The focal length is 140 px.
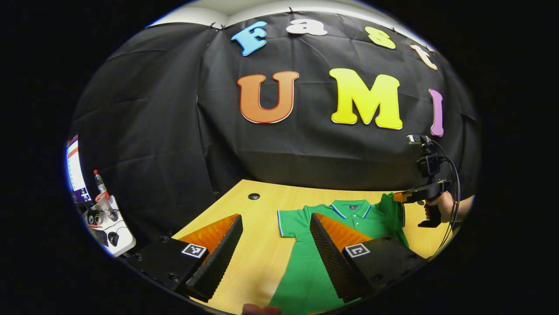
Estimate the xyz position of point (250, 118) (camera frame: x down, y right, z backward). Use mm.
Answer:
(-220, -133, -626)

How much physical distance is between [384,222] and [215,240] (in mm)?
504

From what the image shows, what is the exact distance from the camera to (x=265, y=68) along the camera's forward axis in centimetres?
54.1

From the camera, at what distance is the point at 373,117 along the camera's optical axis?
46.8 centimetres

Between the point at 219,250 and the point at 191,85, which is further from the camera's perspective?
the point at 191,85

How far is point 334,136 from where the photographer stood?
0.544 metres

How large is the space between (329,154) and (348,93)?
317 mm

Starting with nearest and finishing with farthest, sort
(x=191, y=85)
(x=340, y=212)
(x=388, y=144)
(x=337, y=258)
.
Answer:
(x=337, y=258)
(x=340, y=212)
(x=388, y=144)
(x=191, y=85)

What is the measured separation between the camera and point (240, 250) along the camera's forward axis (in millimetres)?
286

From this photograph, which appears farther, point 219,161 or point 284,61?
point 219,161

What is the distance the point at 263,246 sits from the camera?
0.307 meters

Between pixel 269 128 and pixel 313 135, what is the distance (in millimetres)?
199

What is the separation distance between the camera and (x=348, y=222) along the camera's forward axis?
37.6 centimetres

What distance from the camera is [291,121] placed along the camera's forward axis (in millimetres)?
578

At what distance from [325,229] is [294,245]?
281 mm

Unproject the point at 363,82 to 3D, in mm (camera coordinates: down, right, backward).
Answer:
(-381, 366, -431)

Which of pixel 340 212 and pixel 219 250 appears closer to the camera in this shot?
pixel 219 250

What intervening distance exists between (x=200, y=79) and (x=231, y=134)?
0.442 m

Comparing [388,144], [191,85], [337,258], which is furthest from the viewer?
[191,85]

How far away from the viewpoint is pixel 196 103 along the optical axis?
0.615 meters

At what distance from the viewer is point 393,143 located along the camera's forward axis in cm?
46.8

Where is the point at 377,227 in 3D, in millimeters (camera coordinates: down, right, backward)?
(248, 320, -315)

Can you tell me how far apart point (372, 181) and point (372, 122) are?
312 millimetres
